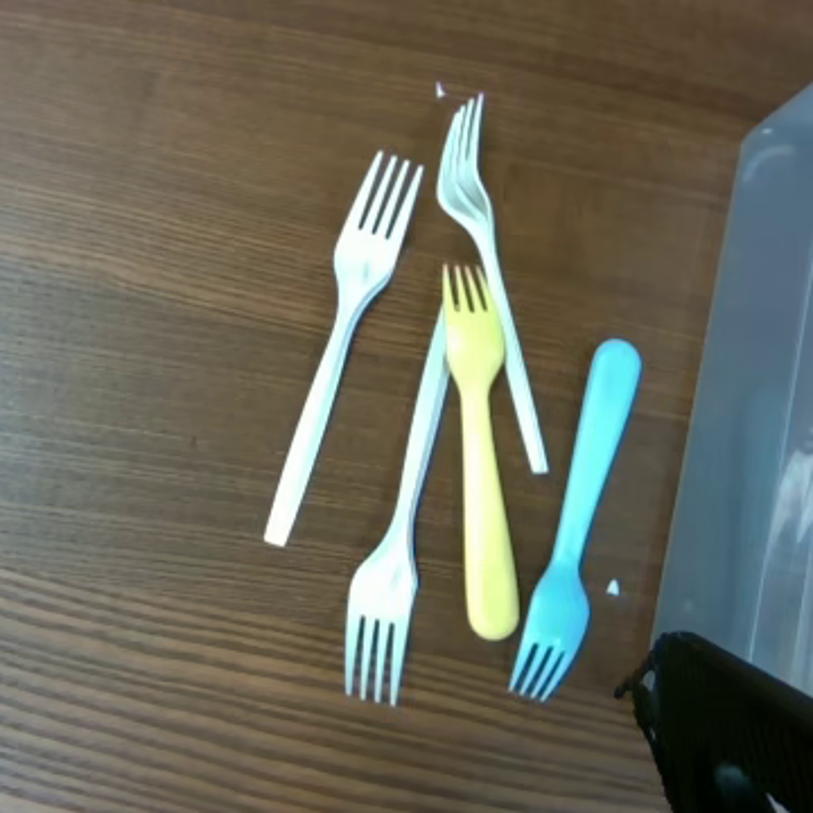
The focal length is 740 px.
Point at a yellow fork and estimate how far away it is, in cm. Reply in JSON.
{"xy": [470, 315], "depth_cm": 31.5}
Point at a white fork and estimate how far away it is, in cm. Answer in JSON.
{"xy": [369, 245], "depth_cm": 31.8}
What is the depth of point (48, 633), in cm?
28.8
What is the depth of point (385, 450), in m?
0.308
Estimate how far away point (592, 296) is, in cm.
32.5
